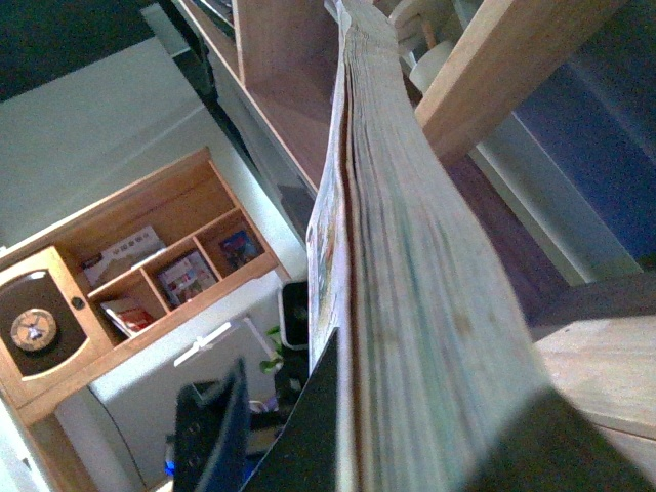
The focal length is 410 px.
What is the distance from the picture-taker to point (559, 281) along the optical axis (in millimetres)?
769

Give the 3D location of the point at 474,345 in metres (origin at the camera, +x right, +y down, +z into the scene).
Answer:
(0.026, 0.017, 0.073)

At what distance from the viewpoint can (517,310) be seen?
0.080 metres

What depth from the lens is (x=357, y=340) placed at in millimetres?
70

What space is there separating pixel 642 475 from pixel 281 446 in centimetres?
5.7

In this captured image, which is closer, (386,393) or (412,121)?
(386,393)

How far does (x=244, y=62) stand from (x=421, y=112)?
0.443 metres

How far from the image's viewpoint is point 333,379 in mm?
76

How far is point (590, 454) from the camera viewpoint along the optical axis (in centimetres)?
6.4

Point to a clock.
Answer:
(34, 329)

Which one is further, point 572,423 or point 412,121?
point 412,121

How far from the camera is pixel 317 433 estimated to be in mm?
65

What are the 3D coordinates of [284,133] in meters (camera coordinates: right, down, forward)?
(-0.081, -0.216, 0.751)

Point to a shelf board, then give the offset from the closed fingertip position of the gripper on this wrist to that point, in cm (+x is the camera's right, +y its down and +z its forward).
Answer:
(513,62), offset (15.0, -18.4, 24.5)

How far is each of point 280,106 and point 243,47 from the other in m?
0.135

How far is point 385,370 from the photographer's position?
0.068 m

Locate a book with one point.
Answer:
[400, 257]

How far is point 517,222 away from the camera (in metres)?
0.770

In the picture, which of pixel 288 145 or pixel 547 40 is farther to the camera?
pixel 288 145
